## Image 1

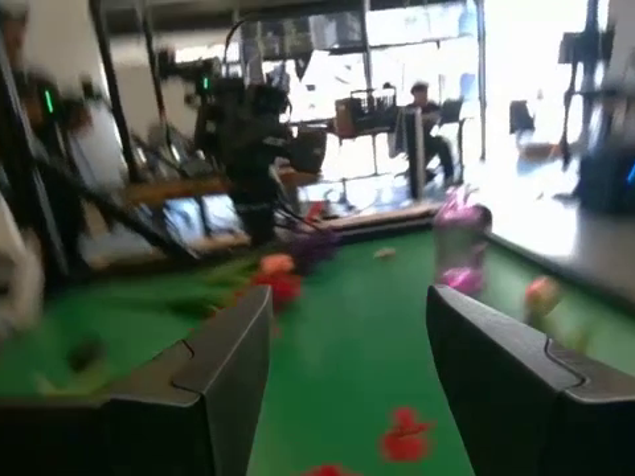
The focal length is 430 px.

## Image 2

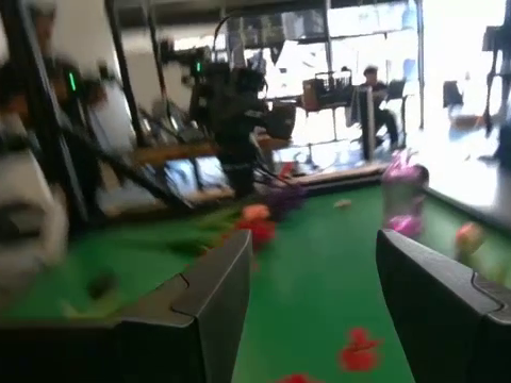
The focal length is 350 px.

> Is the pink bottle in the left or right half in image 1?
right
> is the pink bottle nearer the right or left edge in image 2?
right
